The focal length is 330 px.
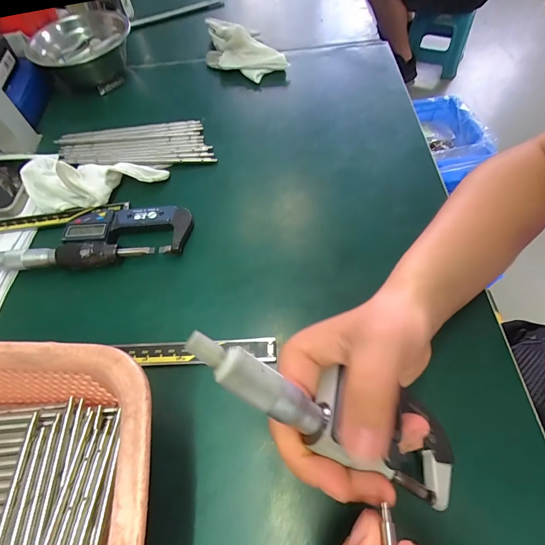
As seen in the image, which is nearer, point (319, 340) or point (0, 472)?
point (319, 340)

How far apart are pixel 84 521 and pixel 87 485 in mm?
16

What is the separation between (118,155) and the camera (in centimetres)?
35.2

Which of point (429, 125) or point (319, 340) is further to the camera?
point (429, 125)

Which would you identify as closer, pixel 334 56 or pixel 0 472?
pixel 0 472

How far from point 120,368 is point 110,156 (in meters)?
0.266

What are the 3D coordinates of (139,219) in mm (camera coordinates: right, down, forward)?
(-121, -48, 300)

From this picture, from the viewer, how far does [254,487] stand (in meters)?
0.206

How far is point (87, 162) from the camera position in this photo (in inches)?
13.41

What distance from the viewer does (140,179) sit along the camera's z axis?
326 millimetres

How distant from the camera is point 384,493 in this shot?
14.3cm

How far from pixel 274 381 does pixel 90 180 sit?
281 mm

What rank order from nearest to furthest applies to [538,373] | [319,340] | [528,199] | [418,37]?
[319,340], [528,199], [538,373], [418,37]

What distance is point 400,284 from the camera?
0.192 meters

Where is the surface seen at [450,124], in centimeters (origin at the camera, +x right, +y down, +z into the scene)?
(55.3, -46.0, 102.7)

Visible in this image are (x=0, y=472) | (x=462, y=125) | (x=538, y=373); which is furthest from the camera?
(x=462, y=125)

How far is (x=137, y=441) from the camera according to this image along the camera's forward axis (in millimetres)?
153

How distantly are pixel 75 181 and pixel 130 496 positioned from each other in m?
0.278

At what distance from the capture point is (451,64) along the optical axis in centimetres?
146.4

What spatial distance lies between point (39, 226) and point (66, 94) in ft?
0.692

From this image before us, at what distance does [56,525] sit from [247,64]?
0.449 metres

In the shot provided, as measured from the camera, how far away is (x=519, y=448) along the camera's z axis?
0.740 feet

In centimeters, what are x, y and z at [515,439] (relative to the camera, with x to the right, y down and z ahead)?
(16.8, 11.5, 22.8)
